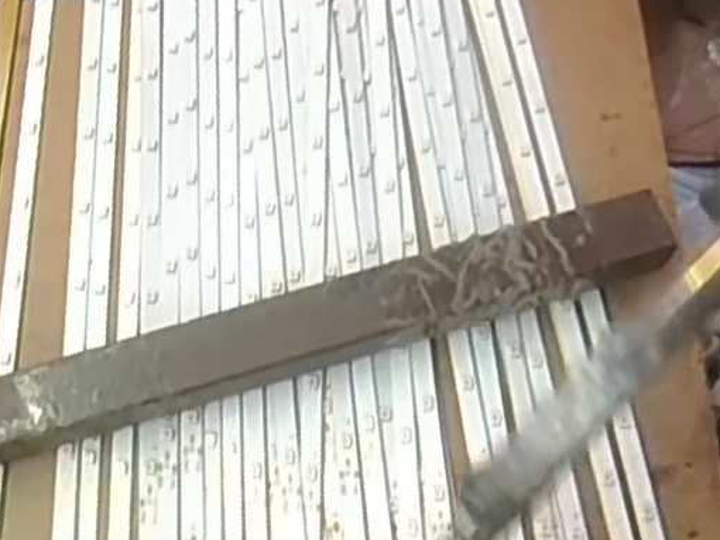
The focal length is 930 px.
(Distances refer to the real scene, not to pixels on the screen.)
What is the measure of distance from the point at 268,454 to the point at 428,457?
0.044m

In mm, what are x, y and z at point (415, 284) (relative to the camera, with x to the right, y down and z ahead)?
(15, 4, 260)

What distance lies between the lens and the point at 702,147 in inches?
44.20

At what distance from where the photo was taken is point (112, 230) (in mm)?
280

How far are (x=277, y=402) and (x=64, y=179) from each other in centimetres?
9.8

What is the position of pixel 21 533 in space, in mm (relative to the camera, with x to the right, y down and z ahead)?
(-93, 73, 246)

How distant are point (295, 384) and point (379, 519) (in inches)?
1.74

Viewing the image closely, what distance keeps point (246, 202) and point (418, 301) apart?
0.065 m

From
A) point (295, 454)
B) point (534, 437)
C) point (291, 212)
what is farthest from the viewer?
point (291, 212)

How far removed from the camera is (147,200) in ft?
0.931

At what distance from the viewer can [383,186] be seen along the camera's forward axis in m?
0.288

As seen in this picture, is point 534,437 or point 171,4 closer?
point 534,437

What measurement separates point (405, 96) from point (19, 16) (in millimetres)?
131

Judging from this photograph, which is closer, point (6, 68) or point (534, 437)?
point (534, 437)

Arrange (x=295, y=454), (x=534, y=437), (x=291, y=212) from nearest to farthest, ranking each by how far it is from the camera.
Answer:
(x=534, y=437) < (x=295, y=454) < (x=291, y=212)

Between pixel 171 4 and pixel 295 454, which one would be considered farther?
pixel 171 4

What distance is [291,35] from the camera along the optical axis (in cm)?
30.8

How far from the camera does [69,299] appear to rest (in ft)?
0.885

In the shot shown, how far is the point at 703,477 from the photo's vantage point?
26.7 cm

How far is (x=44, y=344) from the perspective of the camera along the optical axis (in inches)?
10.35

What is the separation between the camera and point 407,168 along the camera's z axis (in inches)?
11.45

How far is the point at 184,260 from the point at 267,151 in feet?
0.144

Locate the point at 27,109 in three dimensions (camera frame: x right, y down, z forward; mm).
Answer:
(-105, -51, 291)
